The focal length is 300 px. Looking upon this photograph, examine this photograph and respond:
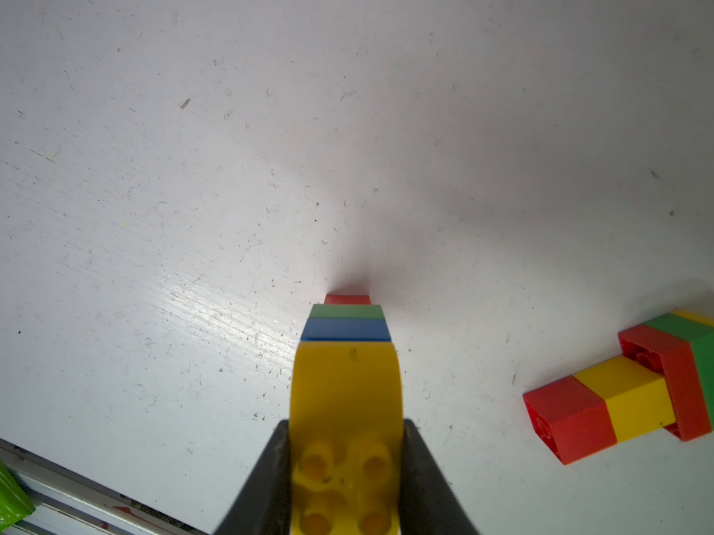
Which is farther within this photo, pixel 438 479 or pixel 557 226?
pixel 557 226

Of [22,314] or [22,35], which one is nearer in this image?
[22,35]

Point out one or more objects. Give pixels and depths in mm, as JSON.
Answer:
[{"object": "yellow half-round brick", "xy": [346, 384], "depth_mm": 87}]

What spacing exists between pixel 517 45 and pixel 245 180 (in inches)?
7.72

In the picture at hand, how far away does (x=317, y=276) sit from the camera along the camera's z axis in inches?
8.49

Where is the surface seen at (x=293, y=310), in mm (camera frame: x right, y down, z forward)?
(-47, 29, 219)

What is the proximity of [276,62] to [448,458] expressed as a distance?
297 millimetres

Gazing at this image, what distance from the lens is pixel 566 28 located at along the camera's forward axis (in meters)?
0.195

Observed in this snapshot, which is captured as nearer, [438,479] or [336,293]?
[438,479]

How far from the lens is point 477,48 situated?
0.195 metres

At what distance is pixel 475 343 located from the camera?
8.96 inches

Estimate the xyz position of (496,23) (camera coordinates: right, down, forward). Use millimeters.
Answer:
(88, -145, 193)

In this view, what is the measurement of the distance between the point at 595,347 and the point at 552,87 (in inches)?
6.88

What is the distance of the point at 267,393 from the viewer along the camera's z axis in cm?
22.9

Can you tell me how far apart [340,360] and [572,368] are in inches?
8.76

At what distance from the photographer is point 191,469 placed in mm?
238

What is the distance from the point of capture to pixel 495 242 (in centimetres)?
21.6

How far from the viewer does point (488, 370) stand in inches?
9.10
